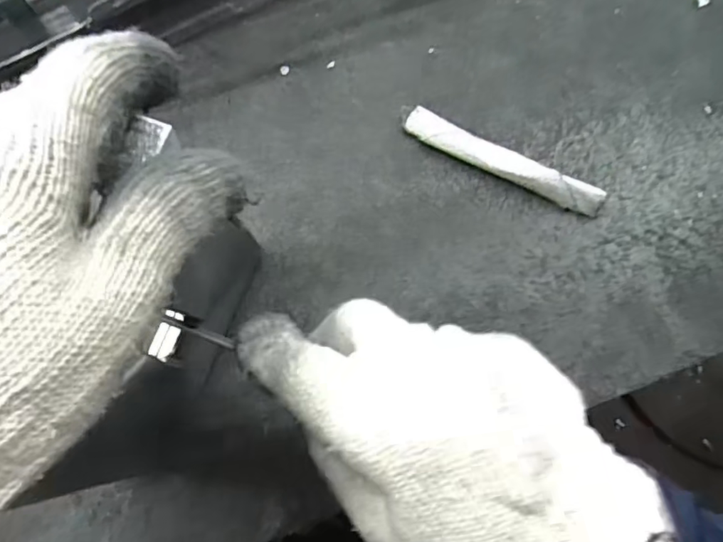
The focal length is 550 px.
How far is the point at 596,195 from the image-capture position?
302 mm

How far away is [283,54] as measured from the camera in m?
0.345

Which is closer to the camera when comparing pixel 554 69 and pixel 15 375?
pixel 15 375

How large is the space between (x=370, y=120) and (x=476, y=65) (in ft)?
0.250

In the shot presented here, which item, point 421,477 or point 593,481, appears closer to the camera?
point 421,477

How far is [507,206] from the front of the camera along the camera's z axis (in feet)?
1.036

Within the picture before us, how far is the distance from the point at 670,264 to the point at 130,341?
0.924 ft

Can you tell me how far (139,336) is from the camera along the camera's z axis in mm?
152

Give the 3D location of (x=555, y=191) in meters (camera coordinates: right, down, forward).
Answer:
(0.109, -0.044, 0.307)

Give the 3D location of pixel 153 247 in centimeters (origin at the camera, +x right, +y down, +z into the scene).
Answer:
(-6.0, -0.7, 15.9)

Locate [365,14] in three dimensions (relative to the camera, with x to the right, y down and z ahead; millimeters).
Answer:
(2, -164, 349)

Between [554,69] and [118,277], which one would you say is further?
[554,69]

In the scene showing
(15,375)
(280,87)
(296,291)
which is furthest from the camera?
(280,87)

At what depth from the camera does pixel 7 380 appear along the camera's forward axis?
0.125 meters

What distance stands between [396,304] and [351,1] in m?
0.200

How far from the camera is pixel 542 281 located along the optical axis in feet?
1.000

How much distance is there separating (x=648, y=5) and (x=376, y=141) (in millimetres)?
195

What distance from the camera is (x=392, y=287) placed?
12.01 inches

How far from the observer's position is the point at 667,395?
44.19 inches

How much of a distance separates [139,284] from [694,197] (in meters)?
0.304

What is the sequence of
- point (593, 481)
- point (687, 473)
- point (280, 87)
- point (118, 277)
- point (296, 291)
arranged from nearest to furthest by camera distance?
point (118, 277)
point (593, 481)
point (296, 291)
point (280, 87)
point (687, 473)

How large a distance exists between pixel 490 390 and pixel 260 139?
0.220 m

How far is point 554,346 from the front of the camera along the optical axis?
11.66 inches
